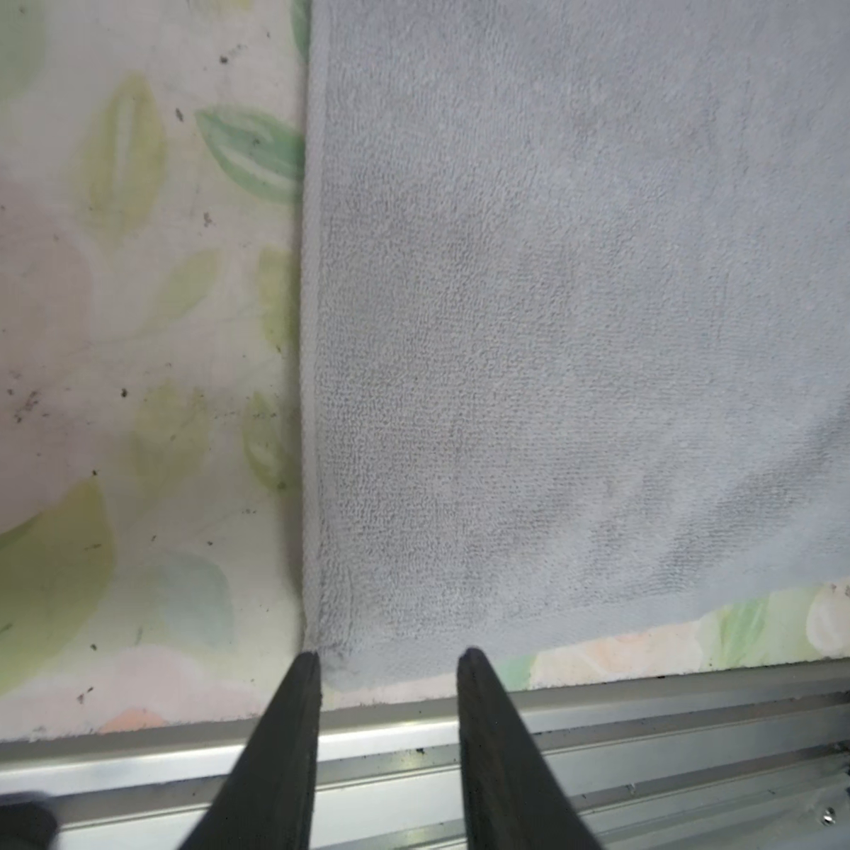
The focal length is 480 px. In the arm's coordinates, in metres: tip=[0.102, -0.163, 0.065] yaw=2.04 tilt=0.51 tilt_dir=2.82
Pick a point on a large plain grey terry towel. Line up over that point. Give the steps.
Large plain grey terry towel: pixel (632, 207)
Going straight down, the gripper lands at: (317, 566)
Error right in the picture ~ 0.117 m
Error up in the picture ~ 0.110 m
Picture right, in the arm's axes = (cos(yaw), sin(yaw)) = (cos(2.04), sin(2.04)) = (-0.452, 0.892)
Picture up, in the arm's axes = (-sin(yaw), cos(yaw)) = (-0.892, -0.452)
Move = error right * picture right + error up * picture up = 0.117 * (-0.452, 0.892) + 0.110 * (-0.892, -0.452) = (-0.151, 0.055) m
Goal = tip + move = (0.102, -0.163) + (-0.151, 0.055) = (-0.049, -0.108) m
Length of the move = sqrt((-0.151)**2 + 0.055**2) = 0.161 m
Already lined up (within 0.02 m)? 0.161 >= 0.02, so no
